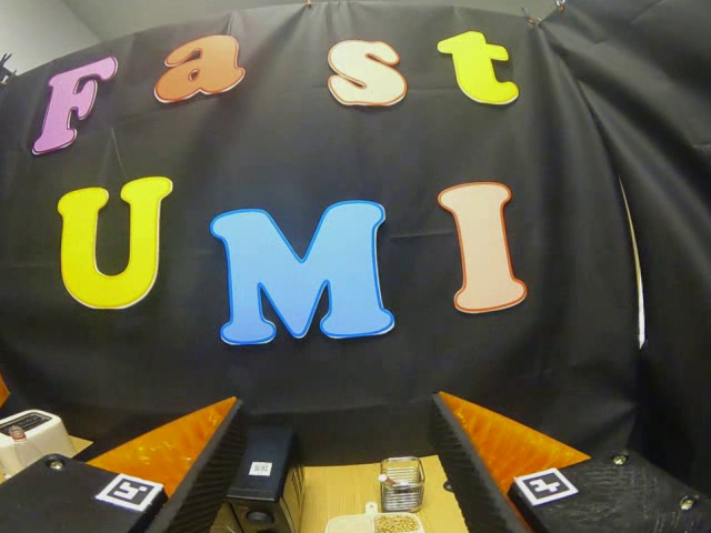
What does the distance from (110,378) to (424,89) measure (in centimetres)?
105.2

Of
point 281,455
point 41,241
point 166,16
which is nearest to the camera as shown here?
point 281,455

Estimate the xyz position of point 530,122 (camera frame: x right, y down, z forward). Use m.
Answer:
(0.440, -0.395, 0.734)

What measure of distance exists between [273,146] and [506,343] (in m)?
0.678

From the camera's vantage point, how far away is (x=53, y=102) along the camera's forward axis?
2.060 feet

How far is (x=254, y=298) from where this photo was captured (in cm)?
66.4

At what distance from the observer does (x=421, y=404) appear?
67.6 cm

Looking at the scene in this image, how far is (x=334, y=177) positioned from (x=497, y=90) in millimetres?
504

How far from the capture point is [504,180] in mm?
715

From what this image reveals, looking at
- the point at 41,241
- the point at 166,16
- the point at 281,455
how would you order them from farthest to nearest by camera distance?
the point at 166,16 → the point at 41,241 → the point at 281,455

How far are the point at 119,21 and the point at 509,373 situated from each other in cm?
282.1

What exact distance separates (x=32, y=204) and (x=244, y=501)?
903 mm

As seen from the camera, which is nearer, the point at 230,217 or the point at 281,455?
the point at 281,455

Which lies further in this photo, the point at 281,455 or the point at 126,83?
the point at 126,83

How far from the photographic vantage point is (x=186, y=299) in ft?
2.138

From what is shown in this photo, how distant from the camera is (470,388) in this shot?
0.683 metres

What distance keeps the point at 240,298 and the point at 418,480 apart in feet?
1.693

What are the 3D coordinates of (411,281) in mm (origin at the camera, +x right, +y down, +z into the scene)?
(110, 34, 690)

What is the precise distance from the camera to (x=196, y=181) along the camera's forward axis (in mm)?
666

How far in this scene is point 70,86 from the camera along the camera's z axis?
2.096 ft

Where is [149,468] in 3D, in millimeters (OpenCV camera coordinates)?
(-62, 73, 80)

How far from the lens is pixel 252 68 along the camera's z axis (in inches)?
27.74
